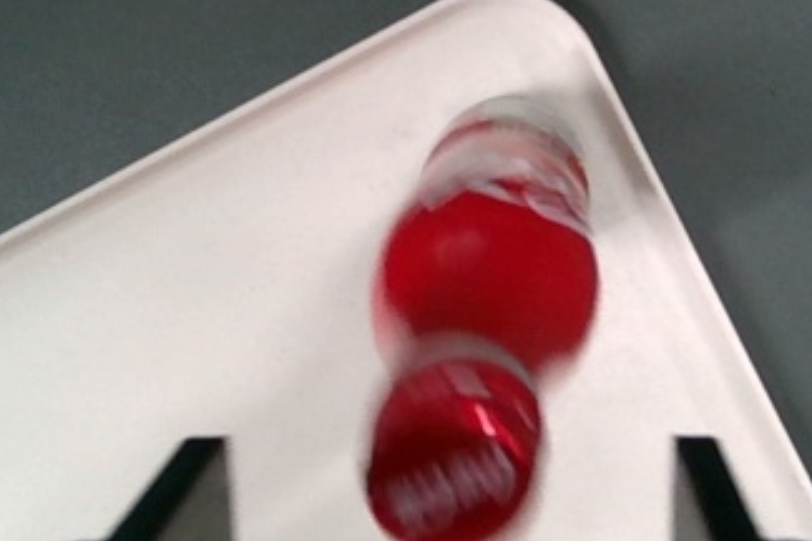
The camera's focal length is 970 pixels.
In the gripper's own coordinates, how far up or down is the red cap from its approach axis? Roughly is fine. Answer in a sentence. Measured in the wrist cam image, the red cap's vertical distance from the end effector's aim line is 9 mm up.
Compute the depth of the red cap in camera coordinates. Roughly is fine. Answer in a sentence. The picture puts the red cap at a depth of 149 mm.
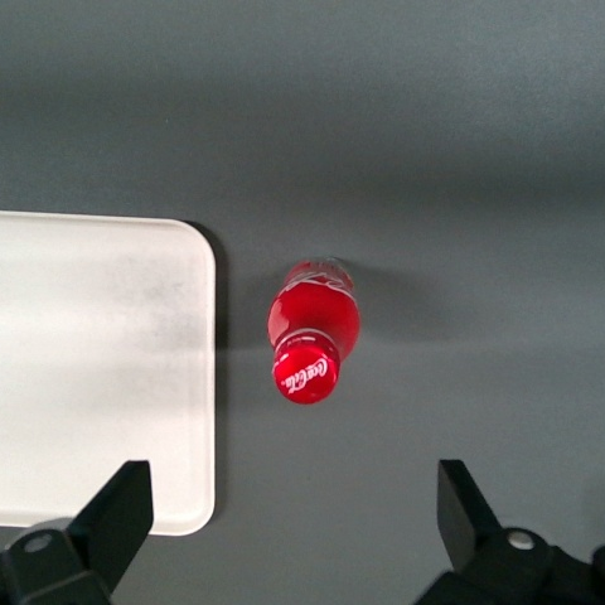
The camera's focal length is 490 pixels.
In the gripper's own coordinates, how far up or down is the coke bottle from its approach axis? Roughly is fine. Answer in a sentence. Measured in the wrist cam image, the coke bottle's vertical distance from the end effector's aim line is 39 mm up.
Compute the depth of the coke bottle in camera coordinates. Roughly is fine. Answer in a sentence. The picture puts the coke bottle at a depth of 229 mm.
